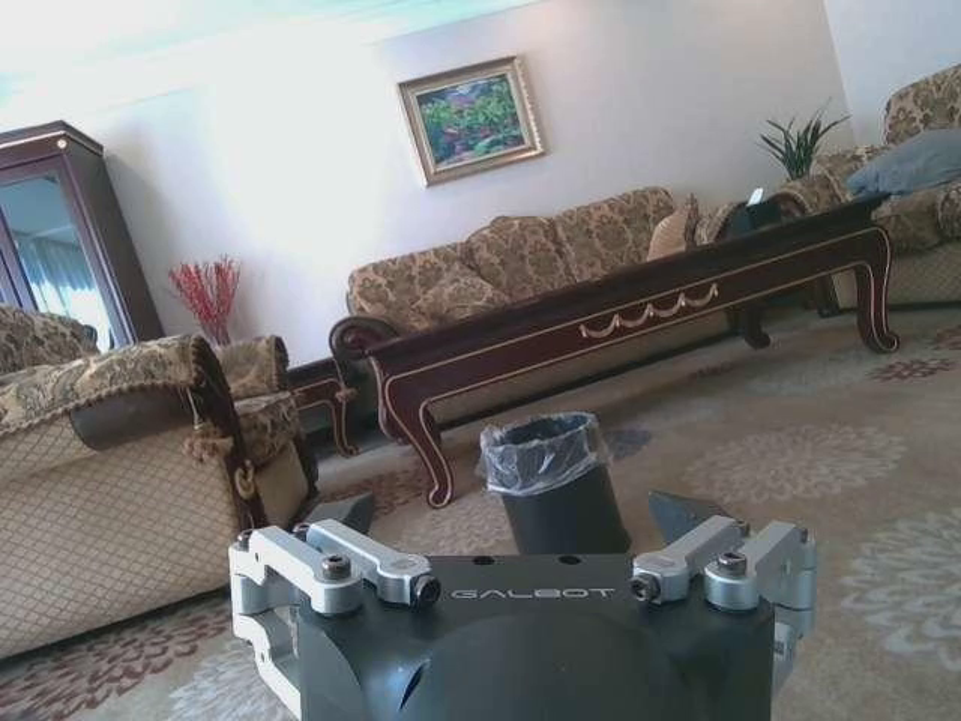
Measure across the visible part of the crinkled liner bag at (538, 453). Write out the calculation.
Real span ~ 24.1 cm
Edge pixels: (478, 468), (601, 439)
Span in pixels = sqrt((601 - 478)**2 + (468 - 439)**2) = 126 px
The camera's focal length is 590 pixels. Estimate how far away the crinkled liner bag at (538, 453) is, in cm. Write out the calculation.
Distance from the camera = focal length * real span / span in pixels = 590 * 24.1 / 126 = 112.8 cm
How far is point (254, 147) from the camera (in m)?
3.55
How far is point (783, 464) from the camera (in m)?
1.29
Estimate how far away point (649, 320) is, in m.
1.78
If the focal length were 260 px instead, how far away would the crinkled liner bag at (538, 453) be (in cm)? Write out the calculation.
Distance from the camera = focal length * real span / span in pixels = 260 * 24.1 / 126 = 49.7 cm
